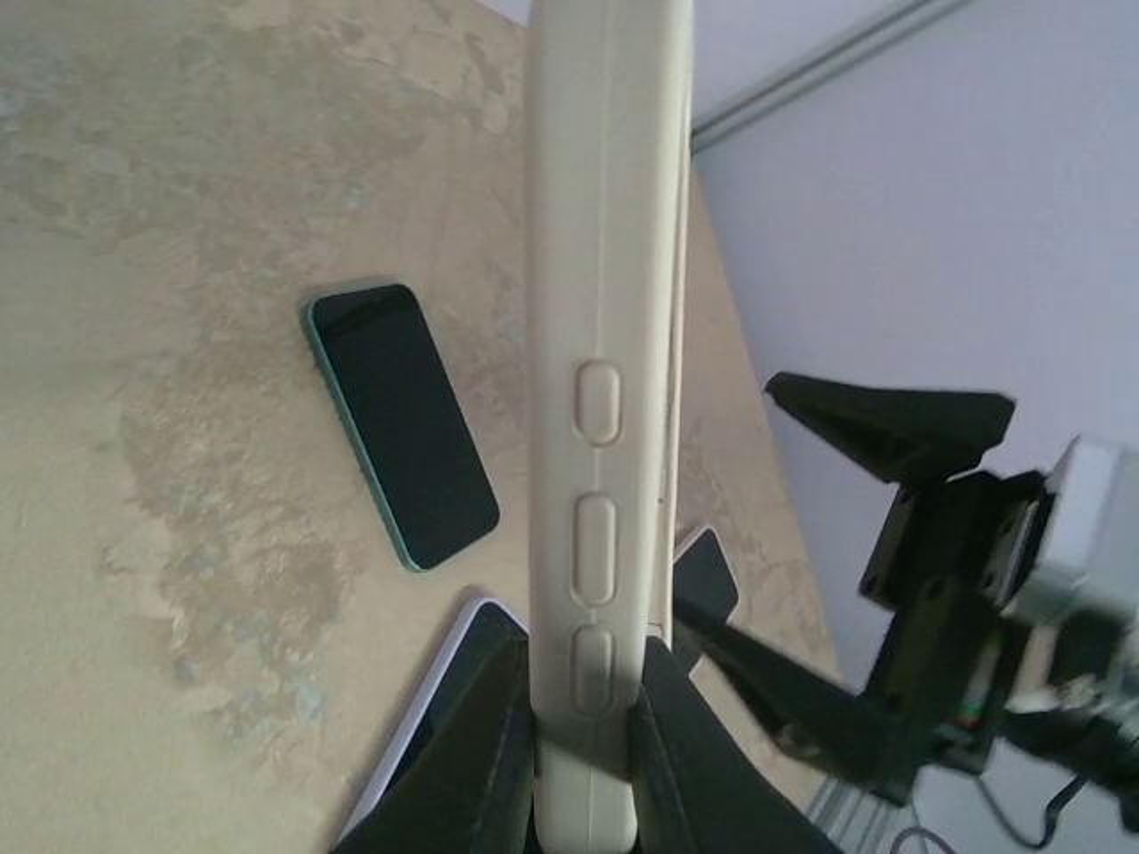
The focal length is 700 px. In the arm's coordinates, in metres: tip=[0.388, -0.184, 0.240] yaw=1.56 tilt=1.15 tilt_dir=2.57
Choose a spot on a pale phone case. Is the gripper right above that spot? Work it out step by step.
Pale phone case: at (611, 61)
Where the gripper would land: (68, 723)
Gap right in the picture ≈ -0.048 m (measured parallel to the ground, though from here the point appears right of the landing spot)
Gap up in the picture ≈ 0.036 m
Picture right, in the arm's axes = (cos(yaw), sin(yaw)) = (cos(1.56), sin(1.56)) = (0.011, 1.000)
Picture up, in the arm's axes = (-sin(yaw), cos(yaw)) = (-1.000, 0.011)
Move = gap right × picture right + gap up × picture up = -0.048 × (0.011, 1.000) + 0.036 × (-1.000, 0.011) = (-0.037, -0.048) m
Goal = tip + move = (0.388, -0.184) + (-0.037, -0.048) = (0.351, -0.232) m
Distance to move = √((-0.037)² + (-0.048)²) = 0.061 m
Lined up (within 0.02 m)? 0.061 ≥ 0.02, so no
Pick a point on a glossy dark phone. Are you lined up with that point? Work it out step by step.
Glossy dark phone: at (369, 337)
Where the gripper would land: (68, 723)
Gap right in the picture ≈ 0.082 m
Gap up in the picture ≈ 0.185 m
Picture right, in the arm's axes = (cos(yaw), sin(yaw)) = (cos(1.56), sin(1.56)) = (0.011, 1.000)
Picture up, in the arm's axes = (-sin(yaw), cos(yaw)) = (-1.000, 0.011)
Move = gap right × picture right + gap up × picture up = 0.082 × (0.011, 1.000) + 0.185 × (-1.000, 0.011) = (-0.184, 0.084) m
Goal = tip + move = (0.388, -0.184) + (-0.184, 0.084) = (0.204, -0.100) m
Distance to move = √((-0.184)² + 0.084²) = 0.202 m
Lined up (within 0.02 m)? 0.202 ≥ 0.02, so no
